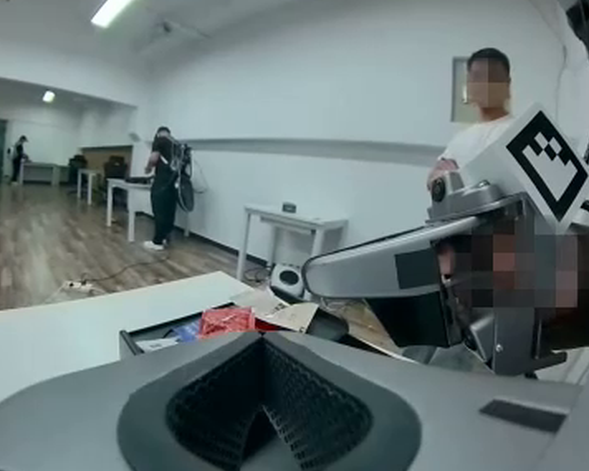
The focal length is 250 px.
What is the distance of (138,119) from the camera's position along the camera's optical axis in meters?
3.80

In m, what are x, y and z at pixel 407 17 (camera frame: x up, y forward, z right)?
(1.877, 1.682, 1.073)

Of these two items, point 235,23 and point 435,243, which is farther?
point 235,23

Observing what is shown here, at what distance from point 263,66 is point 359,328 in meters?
2.80

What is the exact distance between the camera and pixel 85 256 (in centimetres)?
201.9

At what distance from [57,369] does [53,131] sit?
248.77 inches

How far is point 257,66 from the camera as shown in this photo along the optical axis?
2.49 metres

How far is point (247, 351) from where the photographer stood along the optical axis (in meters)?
0.10

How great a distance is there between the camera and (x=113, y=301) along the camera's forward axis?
368 mm

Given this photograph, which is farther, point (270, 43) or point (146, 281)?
point (270, 43)

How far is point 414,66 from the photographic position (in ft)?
5.79

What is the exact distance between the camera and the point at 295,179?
2490 millimetres

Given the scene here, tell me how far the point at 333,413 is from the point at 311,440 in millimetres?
20

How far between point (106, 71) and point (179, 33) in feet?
4.80

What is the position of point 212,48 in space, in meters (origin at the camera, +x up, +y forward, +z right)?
(2.582, 2.780, -1.070)

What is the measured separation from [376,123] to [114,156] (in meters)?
4.77

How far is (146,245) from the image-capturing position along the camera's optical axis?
2747 mm

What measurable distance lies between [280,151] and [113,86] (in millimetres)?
3371

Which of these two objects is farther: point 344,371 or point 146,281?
point 146,281

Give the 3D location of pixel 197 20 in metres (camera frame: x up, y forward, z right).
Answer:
(2.918, 2.518, -1.234)

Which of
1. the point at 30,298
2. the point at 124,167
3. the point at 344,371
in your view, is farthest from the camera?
the point at 124,167

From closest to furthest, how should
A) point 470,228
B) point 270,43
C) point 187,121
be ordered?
point 470,228 < point 270,43 < point 187,121

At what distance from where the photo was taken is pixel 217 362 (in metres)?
0.08
